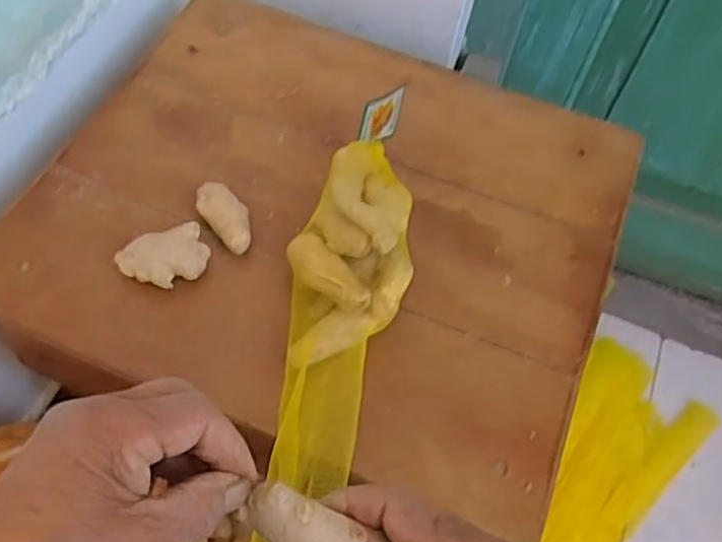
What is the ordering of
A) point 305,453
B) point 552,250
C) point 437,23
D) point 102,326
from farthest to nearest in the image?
point 437,23
point 552,250
point 102,326
point 305,453

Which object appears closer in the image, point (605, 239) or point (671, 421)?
point (605, 239)

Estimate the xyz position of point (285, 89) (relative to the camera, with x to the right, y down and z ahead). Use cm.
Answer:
(-6.1, -14.6, 56.2)

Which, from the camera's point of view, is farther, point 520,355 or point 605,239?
point 605,239

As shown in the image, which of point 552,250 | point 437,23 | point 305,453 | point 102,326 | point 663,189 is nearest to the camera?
point 305,453

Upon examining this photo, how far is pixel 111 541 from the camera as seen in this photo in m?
0.23

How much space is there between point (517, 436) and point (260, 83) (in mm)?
337

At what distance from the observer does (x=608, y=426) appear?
797 mm

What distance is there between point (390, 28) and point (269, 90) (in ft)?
0.56

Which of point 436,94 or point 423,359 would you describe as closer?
point 423,359

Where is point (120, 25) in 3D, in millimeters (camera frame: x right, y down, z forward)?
(-205, -209, 589)

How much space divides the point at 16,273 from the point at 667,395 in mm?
766

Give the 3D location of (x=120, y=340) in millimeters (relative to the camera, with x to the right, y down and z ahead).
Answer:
(-150, 43, 428)

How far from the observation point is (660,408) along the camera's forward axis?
0.88 meters

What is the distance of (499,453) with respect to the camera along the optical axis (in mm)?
412

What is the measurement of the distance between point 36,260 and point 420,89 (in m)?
0.32

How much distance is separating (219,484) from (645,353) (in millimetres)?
760

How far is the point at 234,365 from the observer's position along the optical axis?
43.6 centimetres

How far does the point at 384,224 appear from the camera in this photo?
16.86 inches

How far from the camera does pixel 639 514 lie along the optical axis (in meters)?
0.81

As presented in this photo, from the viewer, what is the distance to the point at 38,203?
47.6cm

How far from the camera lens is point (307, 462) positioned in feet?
1.24

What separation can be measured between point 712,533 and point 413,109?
0.61 m
